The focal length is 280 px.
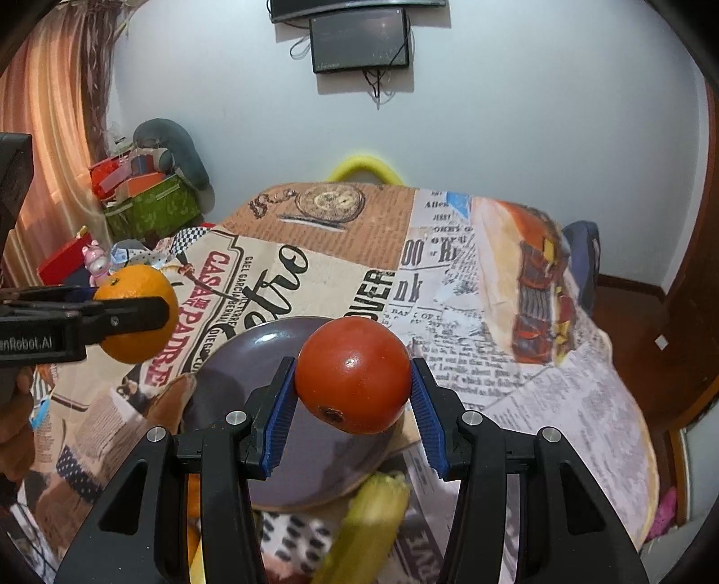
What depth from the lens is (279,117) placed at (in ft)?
3.538

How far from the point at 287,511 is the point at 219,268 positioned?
361mm

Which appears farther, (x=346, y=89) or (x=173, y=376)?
(x=346, y=89)

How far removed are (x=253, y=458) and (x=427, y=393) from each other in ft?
0.194

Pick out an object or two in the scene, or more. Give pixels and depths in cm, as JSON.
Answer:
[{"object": "purple plate", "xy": [252, 354], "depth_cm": 26.5}, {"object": "tomato", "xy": [353, 373], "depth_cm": 9.5}]

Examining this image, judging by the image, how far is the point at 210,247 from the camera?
1.366 feet

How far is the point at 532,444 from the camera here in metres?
0.061

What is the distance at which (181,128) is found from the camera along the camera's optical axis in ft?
3.559

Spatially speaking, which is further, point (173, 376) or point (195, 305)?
point (195, 305)

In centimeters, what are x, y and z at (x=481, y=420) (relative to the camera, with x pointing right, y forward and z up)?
(3.8, 7.0, -3.6)

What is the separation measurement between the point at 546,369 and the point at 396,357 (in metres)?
0.225

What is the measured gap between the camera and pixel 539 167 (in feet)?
3.081

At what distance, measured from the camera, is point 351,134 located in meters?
1.083

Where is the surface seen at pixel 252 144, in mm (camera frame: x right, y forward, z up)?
(-496, 1183, 767)

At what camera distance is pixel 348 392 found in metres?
0.093

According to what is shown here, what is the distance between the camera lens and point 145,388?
23.4 cm

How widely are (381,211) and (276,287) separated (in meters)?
0.237

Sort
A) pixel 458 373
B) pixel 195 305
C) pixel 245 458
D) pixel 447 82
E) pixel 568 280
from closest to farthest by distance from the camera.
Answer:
1. pixel 245 458
2. pixel 458 373
3. pixel 195 305
4. pixel 568 280
5. pixel 447 82
